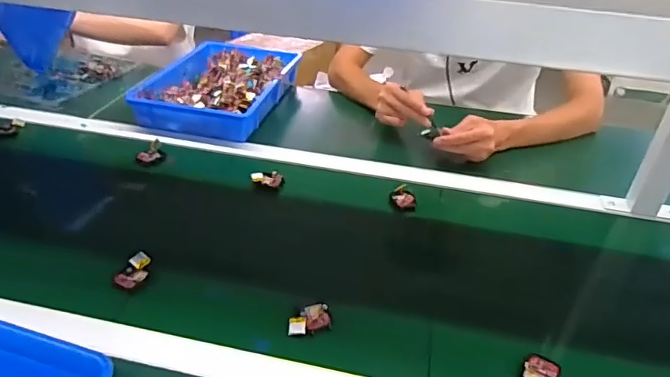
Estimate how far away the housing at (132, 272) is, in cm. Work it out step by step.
Edges: (147, 254), (118, 287)
Actual size ~ 5.7 cm
Apparent size = sqrt((147 - 118)**2 + (287 - 254)**2) = 44 px
Focal length ~ 510 px
Depth = focal length * actual size / apparent size = 510 * 5.7 / 44 = 66.1 cm
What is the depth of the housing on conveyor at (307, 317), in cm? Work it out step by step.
Edges: (287, 326), (331, 315)
Actual size ~ 5.3 cm
Apparent size = sqrt((331 - 287)**2 + (326 - 315)**2) = 45 px
Depth = focal length * actual size / apparent size = 510 * 5.3 / 45 = 60.1 cm
